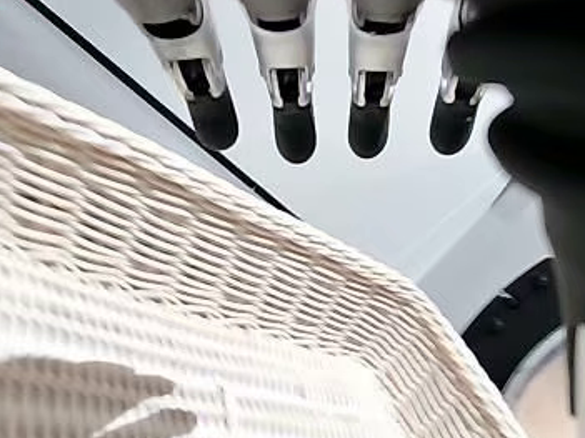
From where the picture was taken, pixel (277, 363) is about 0.292 meters away.
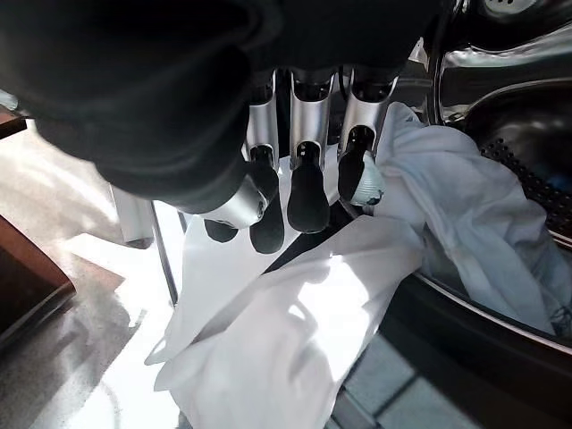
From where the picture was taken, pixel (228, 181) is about 0.071 meters away.
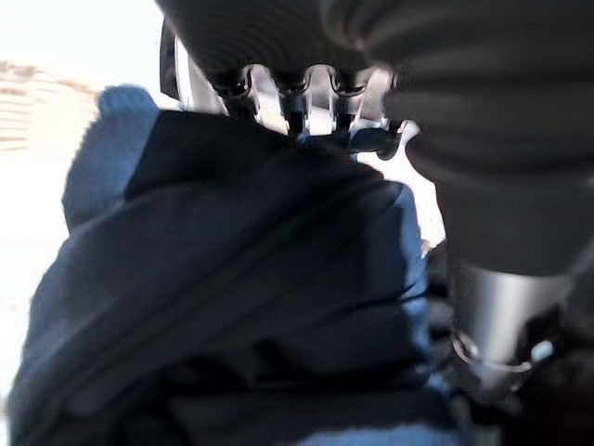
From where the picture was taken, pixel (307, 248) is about 0.082 meters away.
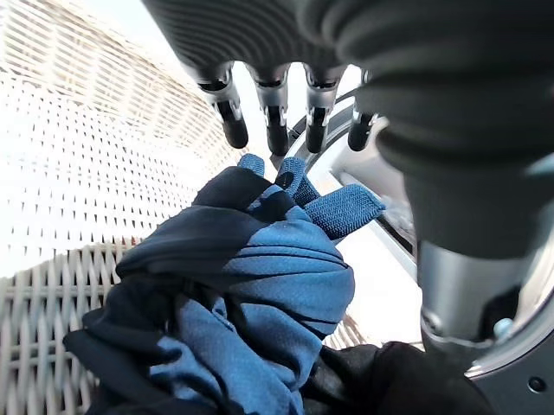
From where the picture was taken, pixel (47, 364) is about 0.109 meters away.
